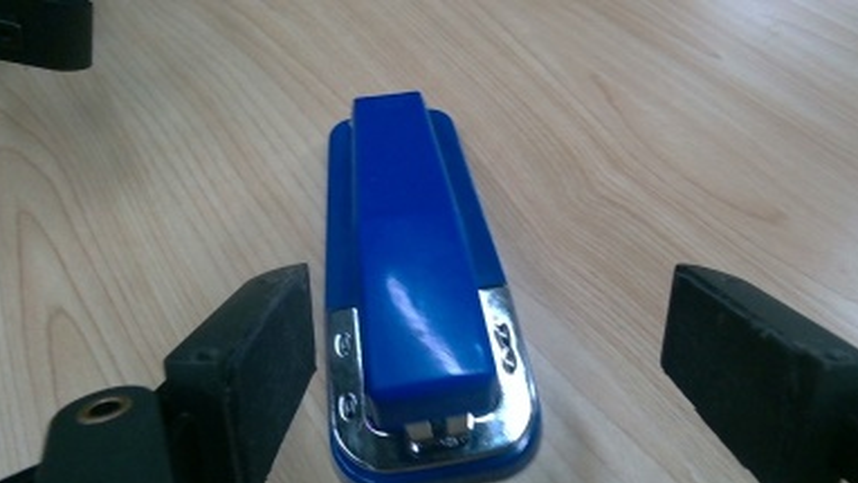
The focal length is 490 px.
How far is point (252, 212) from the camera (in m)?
0.179
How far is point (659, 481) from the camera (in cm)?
13.0
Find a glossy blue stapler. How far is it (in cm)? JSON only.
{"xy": [432, 394], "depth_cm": 10.7}
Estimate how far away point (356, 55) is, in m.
0.227
